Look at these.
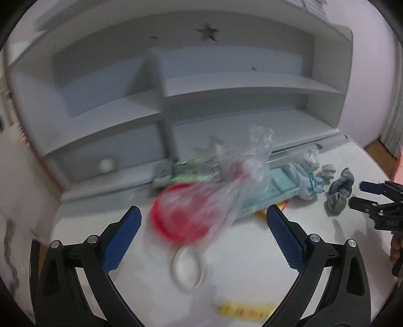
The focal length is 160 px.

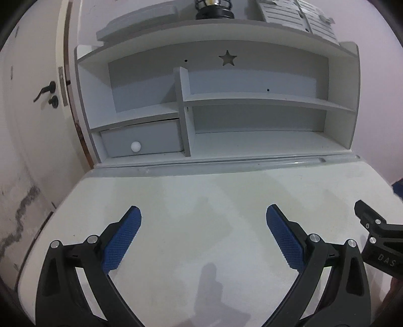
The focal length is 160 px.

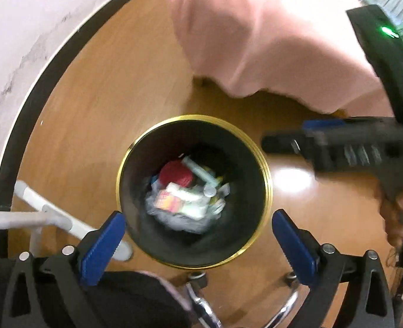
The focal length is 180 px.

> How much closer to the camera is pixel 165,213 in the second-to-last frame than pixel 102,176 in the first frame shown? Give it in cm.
3.8 cm.
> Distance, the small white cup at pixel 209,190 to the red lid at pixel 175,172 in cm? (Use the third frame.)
9.2 cm.
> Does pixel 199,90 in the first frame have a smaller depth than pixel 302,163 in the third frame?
Yes.
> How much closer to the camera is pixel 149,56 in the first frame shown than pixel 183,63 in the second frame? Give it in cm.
10.5 cm.
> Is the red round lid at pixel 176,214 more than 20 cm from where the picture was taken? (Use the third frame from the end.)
No.
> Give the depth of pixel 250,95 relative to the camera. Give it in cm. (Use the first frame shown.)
34.9 cm.
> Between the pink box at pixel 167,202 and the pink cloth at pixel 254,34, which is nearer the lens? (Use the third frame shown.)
The pink cloth.
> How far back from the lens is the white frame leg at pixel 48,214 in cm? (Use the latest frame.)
37.5 cm.
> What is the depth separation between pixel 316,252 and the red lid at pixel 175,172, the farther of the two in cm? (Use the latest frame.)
36.4 cm.
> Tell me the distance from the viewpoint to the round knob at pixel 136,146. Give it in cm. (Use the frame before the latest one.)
32.9 cm.
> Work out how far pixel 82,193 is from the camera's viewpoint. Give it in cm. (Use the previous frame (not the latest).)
24.6 cm.
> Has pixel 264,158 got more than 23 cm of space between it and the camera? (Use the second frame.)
Yes.
